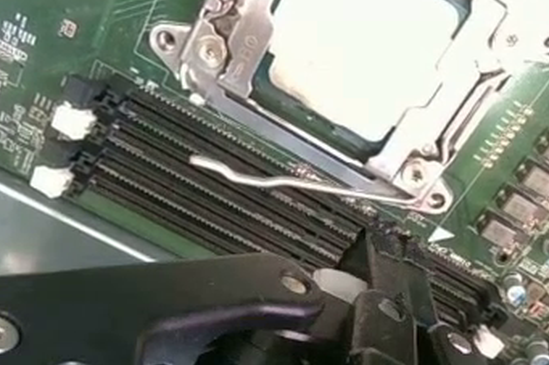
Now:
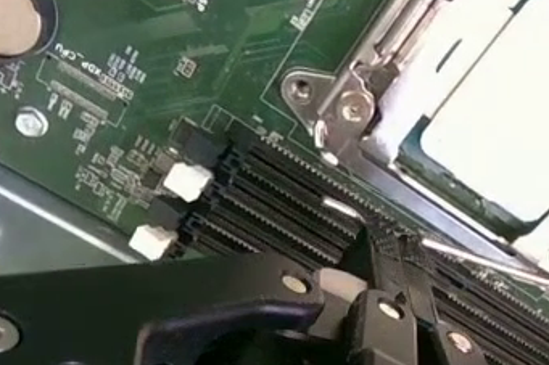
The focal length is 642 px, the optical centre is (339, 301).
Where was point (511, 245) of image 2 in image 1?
[365, 166]
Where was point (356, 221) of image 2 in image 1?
[233, 156]
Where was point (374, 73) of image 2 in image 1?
[220, 18]
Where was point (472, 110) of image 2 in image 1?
[307, 44]
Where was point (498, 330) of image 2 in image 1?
hidden
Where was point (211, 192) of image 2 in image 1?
[100, 135]
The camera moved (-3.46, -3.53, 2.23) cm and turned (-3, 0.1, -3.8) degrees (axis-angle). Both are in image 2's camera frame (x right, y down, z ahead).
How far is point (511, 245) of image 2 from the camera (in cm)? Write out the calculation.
Match in image 1: (365, 166)
Lens distortion: small
With the camera's turn undone = (365, 166) rotated by (3, -0.1, 3.8) degrees = (374, 133)
Disparity in x = 374 - 511 = -137 px
Pixels from centre = 374 - 339 = 35 px
Depth = (focal length · move right - pixels from centre · move ahead) / disparity = (642 · (-3.46) - 35 · 2.23) / (-137) = (-2221.32 - 78.05) / (-137) = -2299.37 / (-137) = 16.8 cm
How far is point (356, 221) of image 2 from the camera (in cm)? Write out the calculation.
Match in image 1: (233, 156)
Lens distortion: small
With the camera's turn undone = (233, 156) rotated by (3, -0.1, 3.8) degrees = (241, 113)
Disparity in x = 241 - 356 = -115 px
Pixels from centre = 241 - 339 = -98 px
Depth = (focal length · move right - pixels from centre · move ahead) / disparity = (642 · (-3.46) - (-98) · 2.23) / (-115) = (-2221.32 - (-218.54)) / (-115) = -2002.78 / (-115) = 17.4 cm
